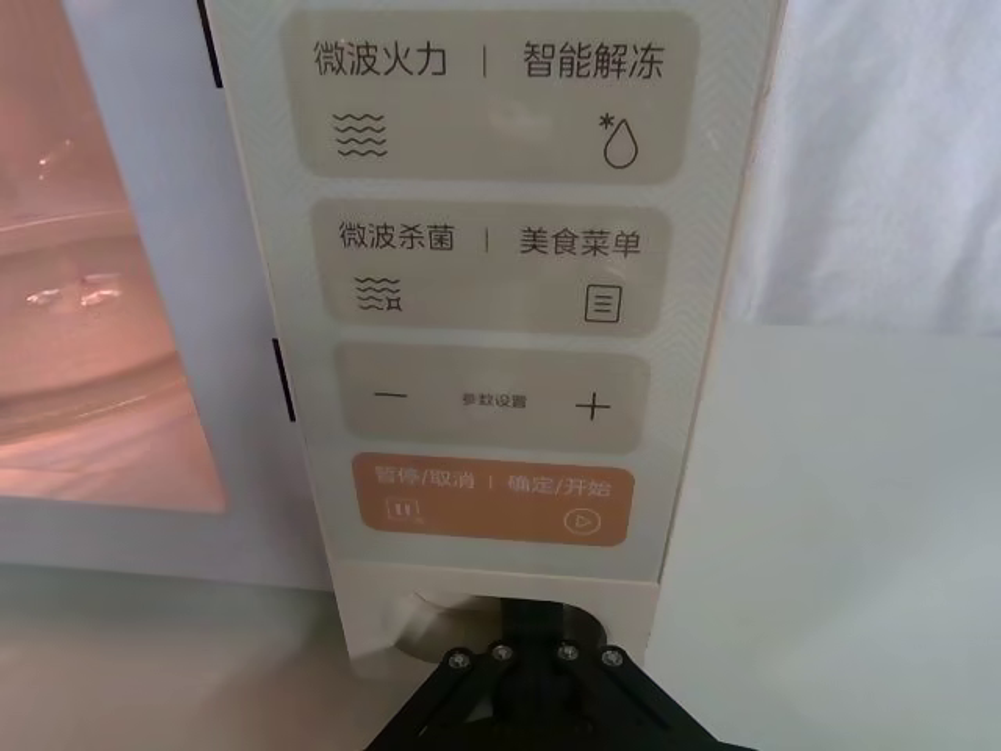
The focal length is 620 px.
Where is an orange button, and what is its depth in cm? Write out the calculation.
Pixel: (568, 504)
Opposite edges: (356, 490), (630, 508)
Apparent span = sqrt((630 - 356)^2 + (508 - 490)^2) = 275 px
Real span ≈ 5.9 cm
Distance from the camera = focal length * real span / apparent span = 620 * 5.9 / 275 = 13.3 cm
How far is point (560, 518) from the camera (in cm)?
13.3
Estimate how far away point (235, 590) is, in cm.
21.5
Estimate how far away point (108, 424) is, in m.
0.22
